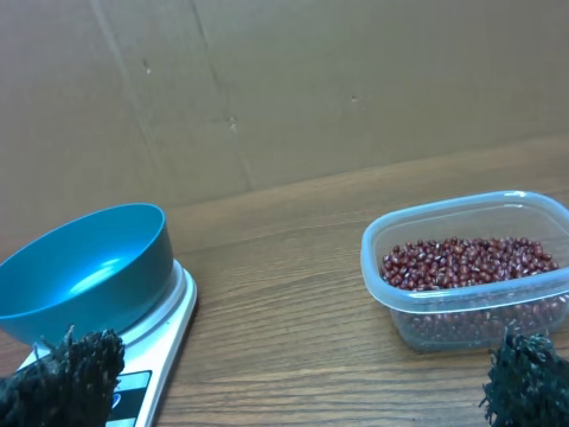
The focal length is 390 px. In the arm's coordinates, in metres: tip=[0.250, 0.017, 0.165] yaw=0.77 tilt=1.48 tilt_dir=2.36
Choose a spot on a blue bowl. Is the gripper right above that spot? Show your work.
Blue bowl: at (70, 284)
Going straight down, the gripper lands: below the picture
Gap right in the picture ≈ -0.298 m
Gap up in the picture ≈ 0.250 m
Picture right, in the arm's axes = (cos(yaw), sin(yaw)) = (cos(0.77), sin(0.77)) = (0.718, 0.696)
Picture up, in the arm's axes = (-sin(yaw), cos(yaw)) = (-0.696, 0.718)
Move = gap right × picture right + gap up × picture up = -0.298 × (0.718, 0.696) + 0.250 × (-0.696, 0.718) = (-0.388, -0.028) m
Target = tip + move = (0.250, 0.017) + (-0.388, -0.028) = (-0.138, -0.011) m
Length of the move = √((-0.388)² + (-0.028)²) = 0.389 m
Lined up (within 0.02 m)? 0.389 ≥ 0.02, so no
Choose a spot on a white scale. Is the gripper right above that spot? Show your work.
White scale: at (152, 338)
Going straight down, the gripper lands: below the picture
Gap right in the picture ≈ -0.184 m
Gap up in the picture ≈ 0.177 m
Picture right, in the arm's axes = (cos(yaw), sin(yaw)) = (cos(0.77), sin(0.77)) = (0.718, 0.696)
Picture up, in the arm's axes = (-sin(yaw), cos(yaw)) = (-0.696, 0.718)
Move = gap right × picture right + gap up × picture up = -0.184 × (0.718, 0.696) + 0.177 × (-0.696, 0.718) = (-0.255, -0.001) m
Target = tip + move = (0.250, 0.017) + (-0.255, -0.001) = (-0.005, 0.016) m
Length of the move = √((-0.255)² + (-0.001)²) = 0.255 m
Lined up (within 0.02 m)? 0.255 ≥ 0.02, so no
